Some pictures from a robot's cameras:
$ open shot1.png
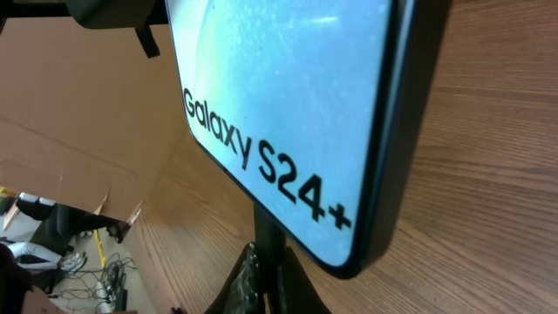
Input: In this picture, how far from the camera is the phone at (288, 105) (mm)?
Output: Its depth is about 50mm.
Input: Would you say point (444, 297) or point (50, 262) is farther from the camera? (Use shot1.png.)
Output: It would be point (50, 262).
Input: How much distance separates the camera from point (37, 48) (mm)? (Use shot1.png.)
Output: It's roughly 657mm from the lens.
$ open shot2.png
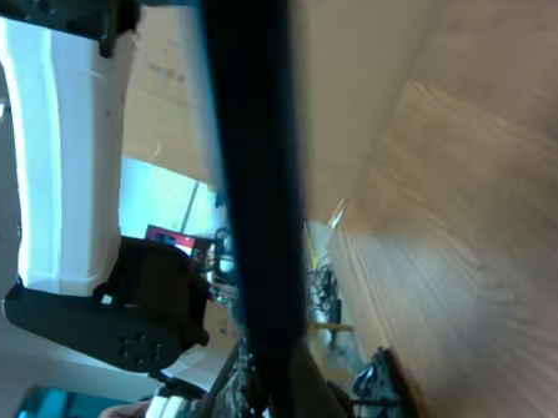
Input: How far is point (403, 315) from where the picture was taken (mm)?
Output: It's roughly 619mm from the lens.
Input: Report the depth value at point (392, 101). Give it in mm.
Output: Point (392, 101) sits about 888mm away.
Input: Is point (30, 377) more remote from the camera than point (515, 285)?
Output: Yes
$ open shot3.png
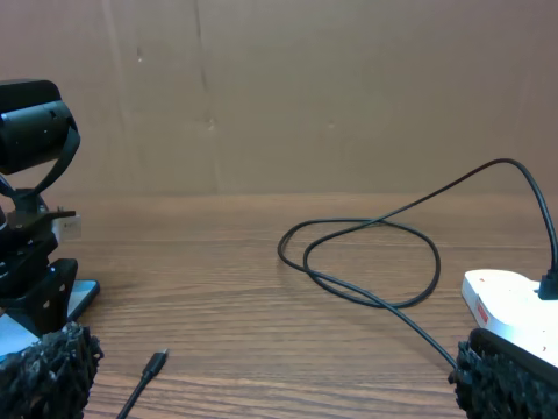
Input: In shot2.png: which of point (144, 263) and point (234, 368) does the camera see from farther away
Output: Point (144, 263) is the more distant one.
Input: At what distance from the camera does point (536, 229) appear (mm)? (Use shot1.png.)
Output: It's 296mm away.
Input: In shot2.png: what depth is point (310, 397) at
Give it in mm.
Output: I'd say 65mm.
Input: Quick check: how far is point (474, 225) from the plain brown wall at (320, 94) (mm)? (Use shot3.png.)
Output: ~283mm
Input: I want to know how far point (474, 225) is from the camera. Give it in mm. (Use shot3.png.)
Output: Roughly 498mm from the viewpoint.
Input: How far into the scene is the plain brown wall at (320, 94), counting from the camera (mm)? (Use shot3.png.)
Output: Approximately 558mm.
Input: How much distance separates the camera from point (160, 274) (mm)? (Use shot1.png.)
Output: 688mm from the camera.
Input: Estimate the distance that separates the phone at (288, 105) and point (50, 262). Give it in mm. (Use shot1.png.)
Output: Estimated: 4189mm.
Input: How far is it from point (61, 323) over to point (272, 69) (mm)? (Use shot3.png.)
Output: Around 417mm.
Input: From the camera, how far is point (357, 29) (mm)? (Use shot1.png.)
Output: Its depth is about 36mm.
